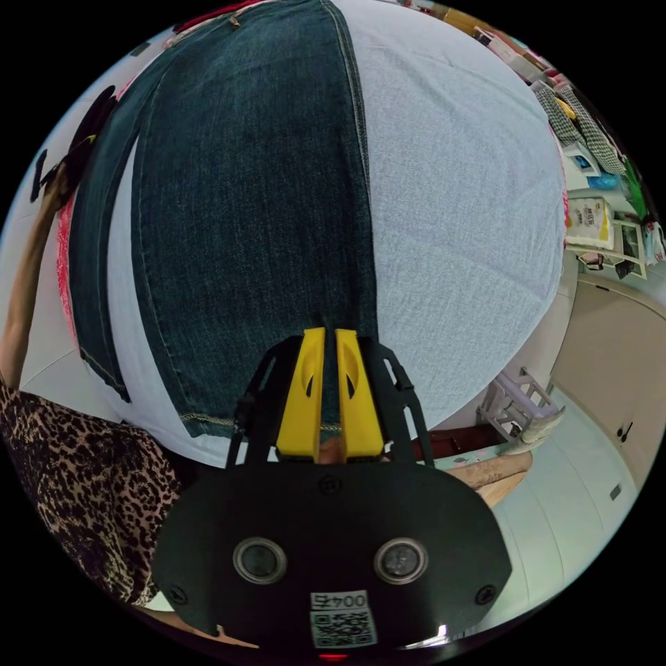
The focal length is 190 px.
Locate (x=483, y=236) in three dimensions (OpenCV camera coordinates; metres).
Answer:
(0.134, -0.092, 0.123)

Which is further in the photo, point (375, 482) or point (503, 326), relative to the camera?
point (503, 326)

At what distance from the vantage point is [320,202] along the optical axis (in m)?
0.12

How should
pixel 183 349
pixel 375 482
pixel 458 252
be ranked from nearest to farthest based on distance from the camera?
1. pixel 375 482
2. pixel 458 252
3. pixel 183 349

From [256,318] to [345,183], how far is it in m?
0.13

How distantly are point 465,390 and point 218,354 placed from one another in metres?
0.27

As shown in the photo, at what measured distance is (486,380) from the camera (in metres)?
0.18

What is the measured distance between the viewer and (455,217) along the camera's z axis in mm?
121

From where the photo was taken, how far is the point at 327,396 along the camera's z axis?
0.19 meters

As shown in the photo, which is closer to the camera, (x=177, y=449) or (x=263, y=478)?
(x=263, y=478)

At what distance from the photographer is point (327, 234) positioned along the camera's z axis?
13.4 cm

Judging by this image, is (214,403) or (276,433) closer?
(276,433)

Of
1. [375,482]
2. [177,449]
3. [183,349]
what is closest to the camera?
[375,482]

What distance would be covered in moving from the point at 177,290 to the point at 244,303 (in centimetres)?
8.4

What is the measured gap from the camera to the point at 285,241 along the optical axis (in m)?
0.14

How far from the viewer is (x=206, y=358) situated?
7.19 inches

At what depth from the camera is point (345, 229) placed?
130mm

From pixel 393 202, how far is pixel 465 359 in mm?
161

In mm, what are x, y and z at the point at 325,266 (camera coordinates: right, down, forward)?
(-6, -59, 144)

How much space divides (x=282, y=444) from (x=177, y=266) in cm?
19.6

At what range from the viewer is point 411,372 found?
0.18 metres

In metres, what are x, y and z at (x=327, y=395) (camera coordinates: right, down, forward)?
(-0.004, 0.055, 0.192)

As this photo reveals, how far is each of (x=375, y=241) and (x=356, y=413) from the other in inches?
5.01
